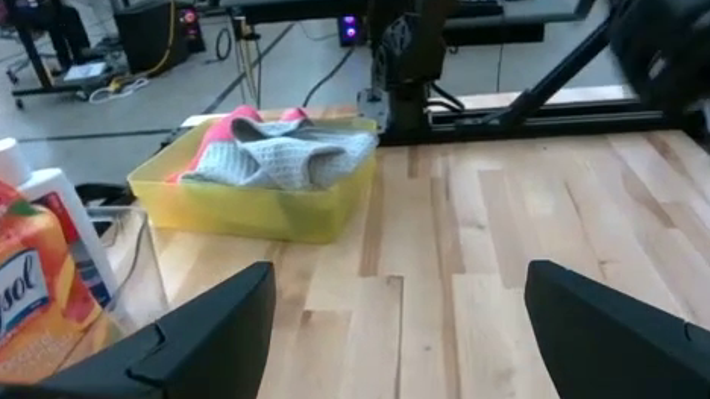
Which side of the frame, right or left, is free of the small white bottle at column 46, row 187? right
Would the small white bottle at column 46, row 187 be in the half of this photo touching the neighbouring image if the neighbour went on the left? yes
